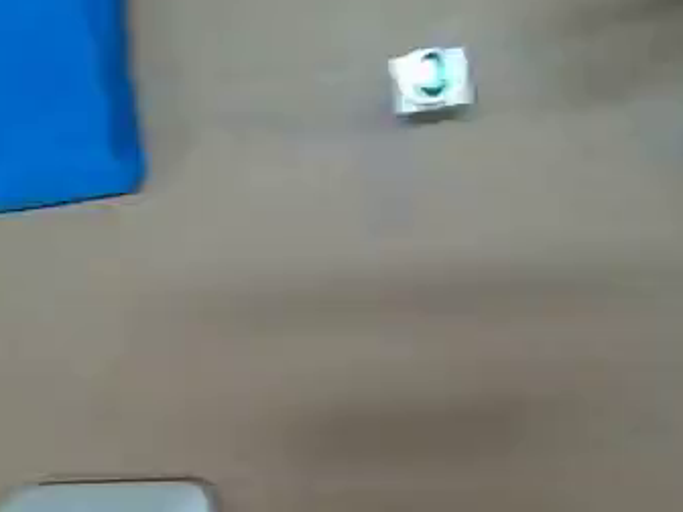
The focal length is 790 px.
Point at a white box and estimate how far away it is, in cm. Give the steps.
Location: (429, 76)
Edge pixels: (427, 50), (434, 113)
Span in pixels = √((434 - 427)² + (113 - 50)²) = 63 px
Actual span ≈ 3.3 cm
Distance = focal length × actual span / span in pixels = 790 × 3.3 / 63 = 41.4 cm
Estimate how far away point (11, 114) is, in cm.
47.2
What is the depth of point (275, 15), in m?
0.472
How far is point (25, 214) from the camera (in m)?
0.516
